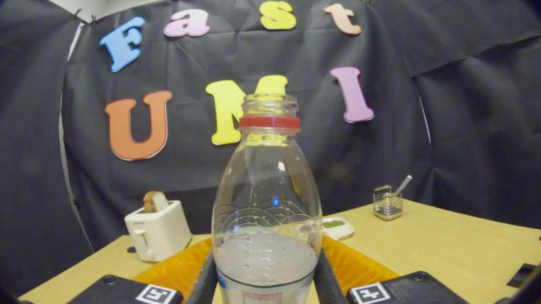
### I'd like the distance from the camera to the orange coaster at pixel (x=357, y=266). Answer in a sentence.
The orange coaster at pixel (x=357, y=266) is at a depth of 0.092 m.

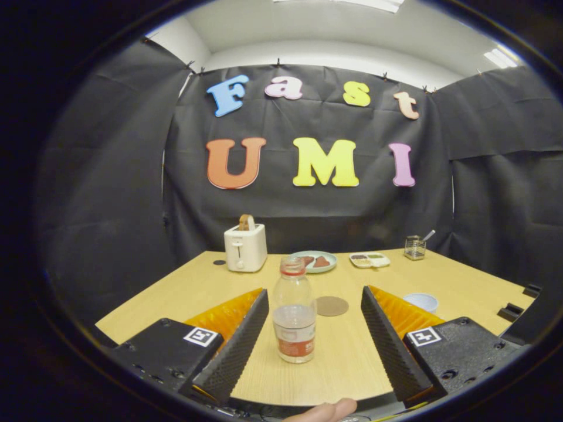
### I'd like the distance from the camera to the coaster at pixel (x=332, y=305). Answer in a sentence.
The coaster at pixel (x=332, y=305) is at a depth of 0.405 m.

